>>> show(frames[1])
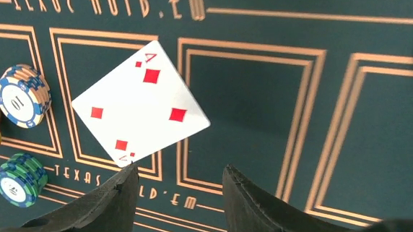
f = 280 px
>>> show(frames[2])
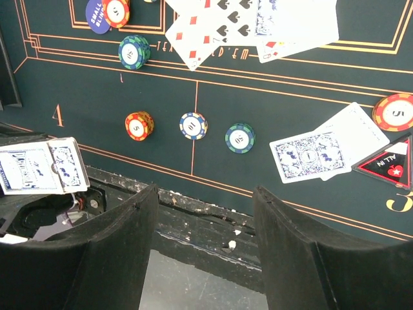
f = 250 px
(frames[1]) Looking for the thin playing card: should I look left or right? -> left
